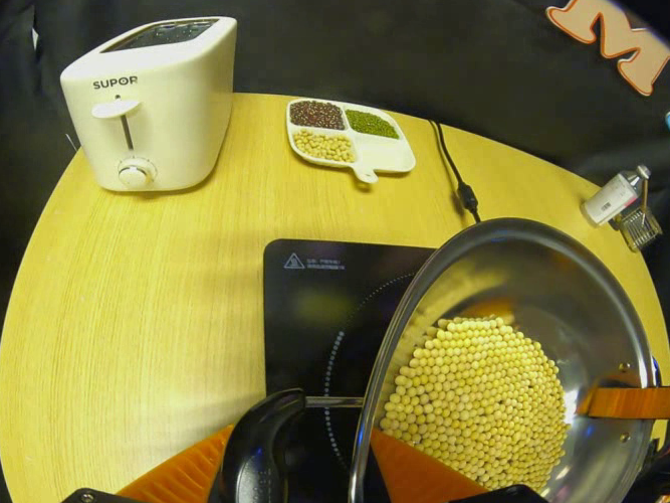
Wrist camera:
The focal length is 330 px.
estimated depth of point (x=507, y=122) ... 46.2cm
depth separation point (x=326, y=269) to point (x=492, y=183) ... 22.0cm
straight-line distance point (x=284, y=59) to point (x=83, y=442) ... 50.8cm
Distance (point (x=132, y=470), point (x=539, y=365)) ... 32.3cm
